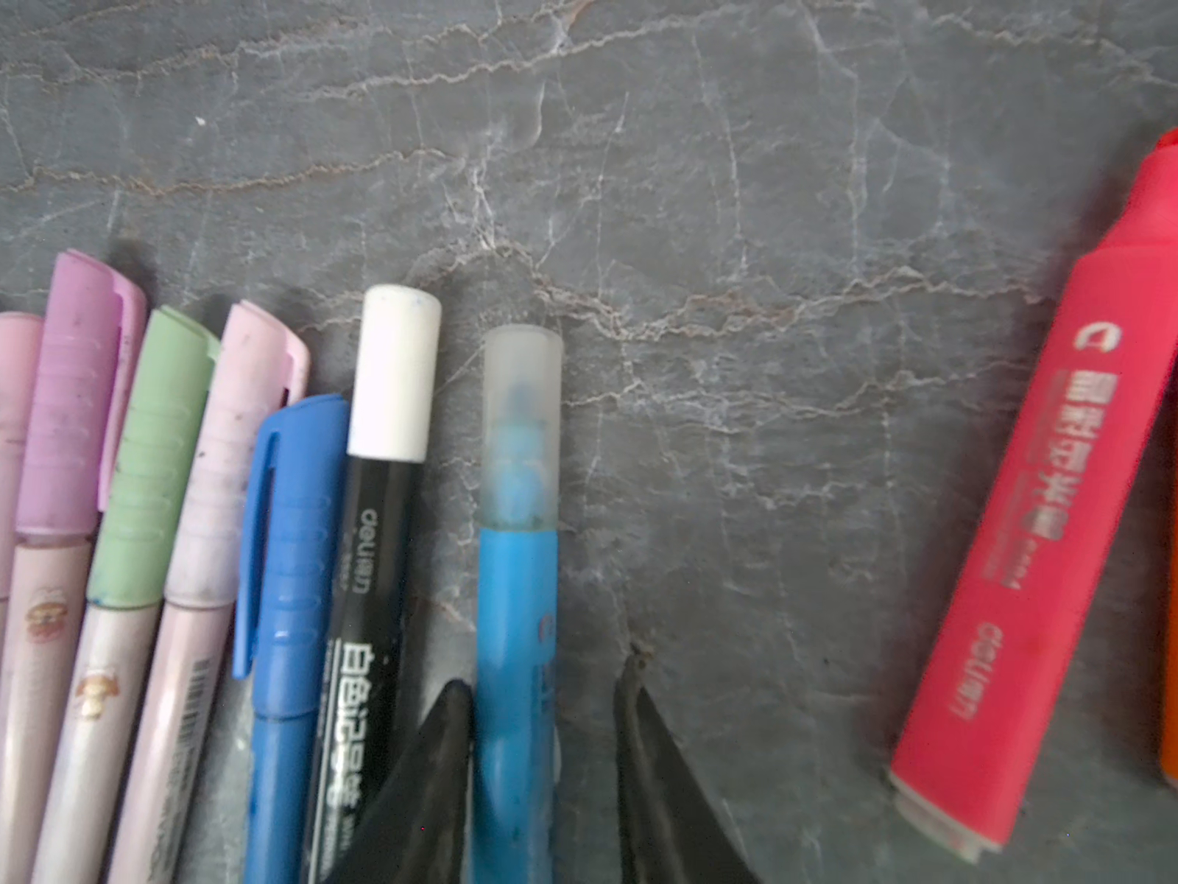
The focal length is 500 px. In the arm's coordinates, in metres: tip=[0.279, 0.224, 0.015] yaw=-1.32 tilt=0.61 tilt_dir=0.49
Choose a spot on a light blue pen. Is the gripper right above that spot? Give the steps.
Light blue pen: at (516, 613)
Going straight down, the gripper lands at: (532, 710)
Gap right in the picture ≈ 0.000 m
Gap up in the picture ≈ 0.019 m
Picture right, in the arm's axes = (cos(yaw), sin(yaw)) = (cos(-1.32), sin(-1.32)) = (0.248, -0.969)
Picture up, in the arm's axes = (-sin(yaw), cos(yaw)) = (0.969, 0.248)
Move = gap right × picture right + gap up × picture up = 0.000 × (0.248, -0.969) + 0.019 × (0.969, 0.248) = (0.018, 0.005) m
Goal = tip + move = (0.279, 0.224) + (0.018, 0.005) = (0.297, 0.229) m
Distance to move = √(0.018² + 0.005²) = 0.019 m
Lined up (within 0.02 m)? 0.019 < 0.02, so yes
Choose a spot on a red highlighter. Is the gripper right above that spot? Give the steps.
Red highlighter: at (1068, 489)
Going straight down, the gripper lands at: (532, 710)
Gap right in the picture ≈ 0.089 m
Gap up in the picture ≈ 0.038 m
Picture right, in the arm's axes = (cos(yaw), sin(yaw)) = (cos(-1.32), sin(-1.32)) = (0.248, -0.969)
Picture up, in the arm's axes = (-sin(yaw), cos(yaw)) = (0.969, 0.248)
Move = gap right × picture right + gap up × picture up = 0.089 × (0.248, -0.969) + 0.038 × (0.969, 0.248) = (0.059, -0.077) m
Goal = tip + move = (0.279, 0.224) + (0.059, -0.077) = (0.338, 0.147) m
Distance to move = √(0.059² + (-0.077)²) = 0.097 m
Lined up (within 0.02 m)? 0.097 ≥ 0.02, so no
